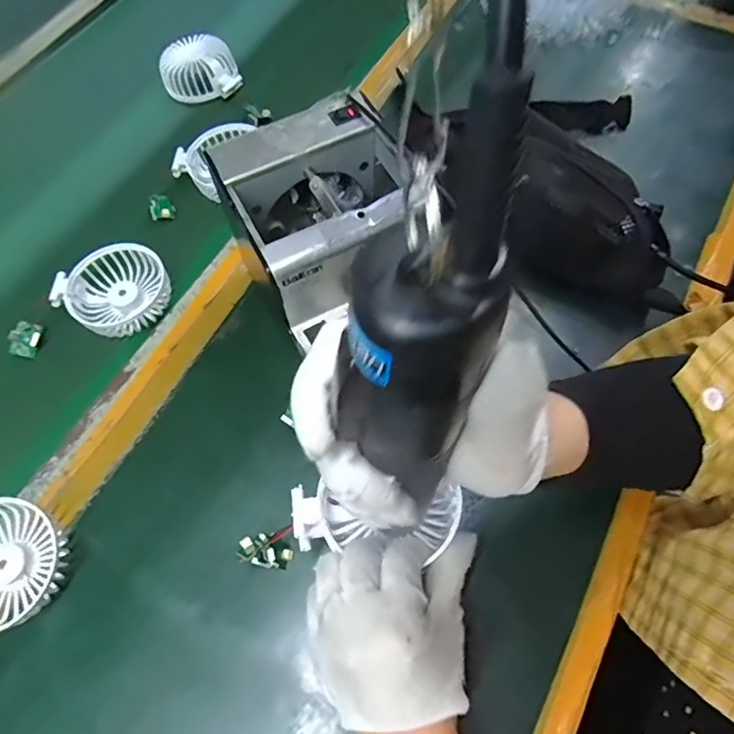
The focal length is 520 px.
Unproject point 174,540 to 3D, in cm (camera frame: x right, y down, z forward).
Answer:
(-14.5, 13.1, 39.5)

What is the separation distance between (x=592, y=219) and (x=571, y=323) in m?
0.088

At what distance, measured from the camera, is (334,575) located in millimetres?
294

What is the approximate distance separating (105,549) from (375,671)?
0.795 feet

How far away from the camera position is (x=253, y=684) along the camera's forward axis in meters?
0.356

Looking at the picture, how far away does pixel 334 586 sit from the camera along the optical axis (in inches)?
11.43

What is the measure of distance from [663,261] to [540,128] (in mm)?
154

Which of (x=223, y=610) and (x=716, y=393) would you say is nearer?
(x=716, y=393)

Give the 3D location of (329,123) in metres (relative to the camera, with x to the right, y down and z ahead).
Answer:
(-0.026, -0.171, 0.367)

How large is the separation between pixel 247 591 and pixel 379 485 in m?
0.240

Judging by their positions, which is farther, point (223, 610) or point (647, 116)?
point (647, 116)

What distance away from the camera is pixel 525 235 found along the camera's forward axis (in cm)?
45.5

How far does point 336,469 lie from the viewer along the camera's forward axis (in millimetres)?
193

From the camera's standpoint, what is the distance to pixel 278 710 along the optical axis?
1.143 feet

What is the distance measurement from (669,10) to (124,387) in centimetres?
73.4

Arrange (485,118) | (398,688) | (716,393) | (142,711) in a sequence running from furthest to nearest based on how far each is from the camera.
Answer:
(485,118)
(142,711)
(716,393)
(398,688)

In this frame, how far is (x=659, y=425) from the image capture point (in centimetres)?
34.9

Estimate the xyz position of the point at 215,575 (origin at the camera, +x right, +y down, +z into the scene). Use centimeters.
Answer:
(-11.1, 15.3, 38.3)

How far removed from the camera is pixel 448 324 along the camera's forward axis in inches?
4.50

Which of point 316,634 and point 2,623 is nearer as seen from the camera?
point 316,634

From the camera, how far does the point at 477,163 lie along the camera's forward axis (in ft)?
1.525

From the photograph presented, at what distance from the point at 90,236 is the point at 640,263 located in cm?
52.1

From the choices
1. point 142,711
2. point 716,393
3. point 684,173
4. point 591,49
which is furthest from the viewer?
point 591,49
